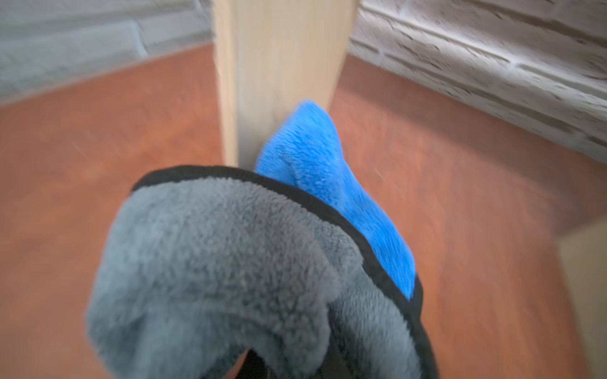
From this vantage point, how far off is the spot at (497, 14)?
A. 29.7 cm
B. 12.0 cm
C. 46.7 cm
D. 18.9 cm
A
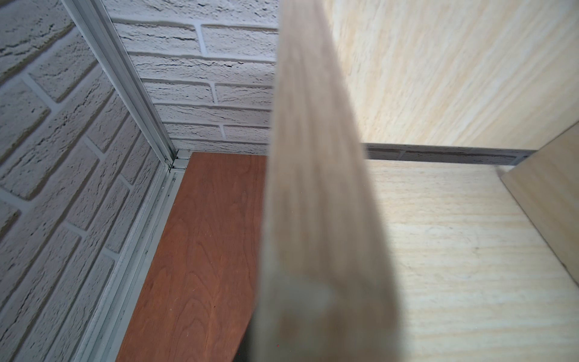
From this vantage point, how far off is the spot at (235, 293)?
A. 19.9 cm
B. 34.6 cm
B
